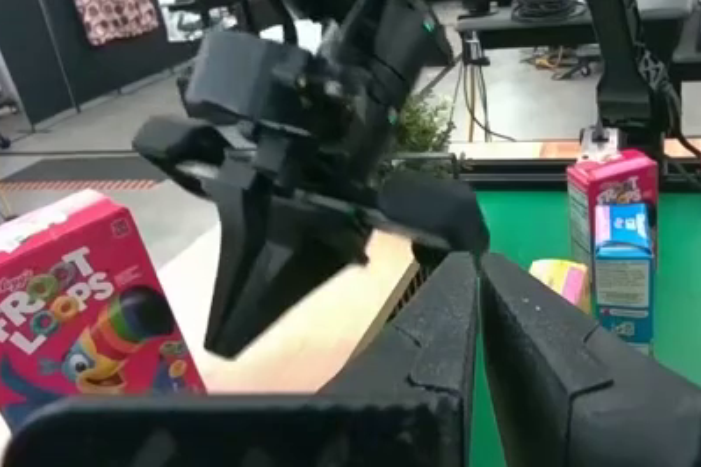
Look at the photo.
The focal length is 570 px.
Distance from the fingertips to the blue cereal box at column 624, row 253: 12.7 inches.
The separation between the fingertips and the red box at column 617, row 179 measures 17.4 inches.
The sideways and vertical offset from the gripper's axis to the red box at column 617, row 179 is 6.5 inches to the right and 4.9 inches down.
